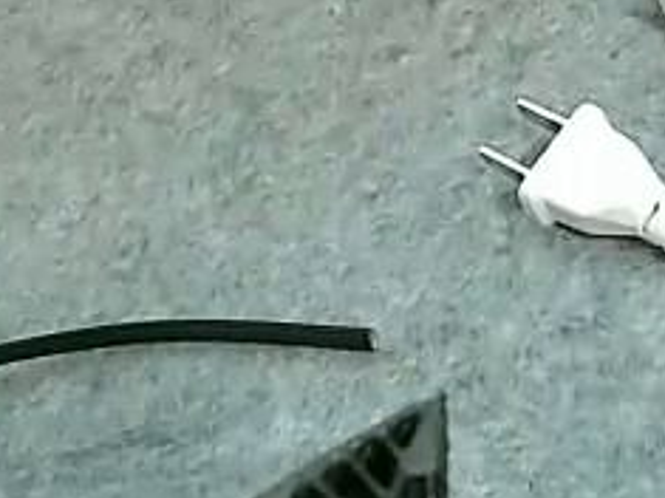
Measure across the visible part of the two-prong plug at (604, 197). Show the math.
Physical span ≈ 1.9 cm
Opposite edges: (576, 228), (644, 153)
Apparent span = √((644 − 576)² + (228 − 153)²) = 101 px
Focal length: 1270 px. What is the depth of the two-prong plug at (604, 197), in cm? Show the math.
Distance from the camera = focal length × physical span ÷ apparent span = 1270 × 1.9 ÷ 101 = 23.9 cm
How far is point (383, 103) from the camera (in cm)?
27.6
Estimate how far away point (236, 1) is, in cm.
30.7
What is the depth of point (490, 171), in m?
0.26
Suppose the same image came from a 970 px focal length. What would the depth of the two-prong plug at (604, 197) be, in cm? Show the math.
Distance from the camera = focal length × physical span ÷ apparent span = 970 × 1.9 ÷ 101 = 18.2 cm
